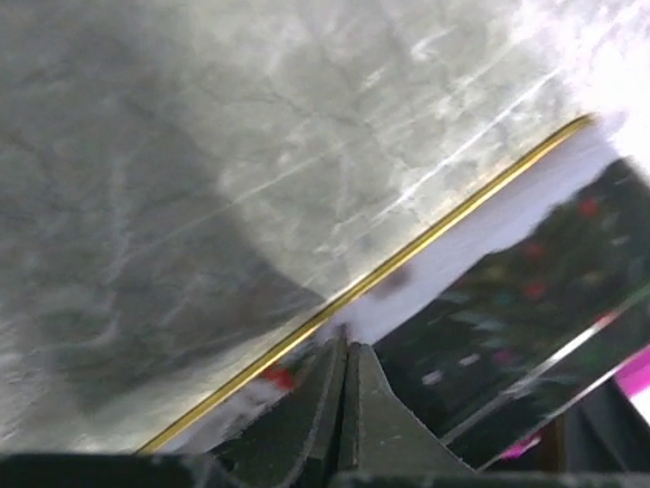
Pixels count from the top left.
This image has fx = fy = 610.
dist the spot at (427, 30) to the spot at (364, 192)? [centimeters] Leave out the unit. 3.7
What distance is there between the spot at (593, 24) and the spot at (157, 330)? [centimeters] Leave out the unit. 10.1
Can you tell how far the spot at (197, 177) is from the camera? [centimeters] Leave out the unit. 8.3
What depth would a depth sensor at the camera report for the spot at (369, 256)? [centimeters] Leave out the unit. 14.6
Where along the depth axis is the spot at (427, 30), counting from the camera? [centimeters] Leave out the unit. 8.6
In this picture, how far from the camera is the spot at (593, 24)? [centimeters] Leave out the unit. 11.4
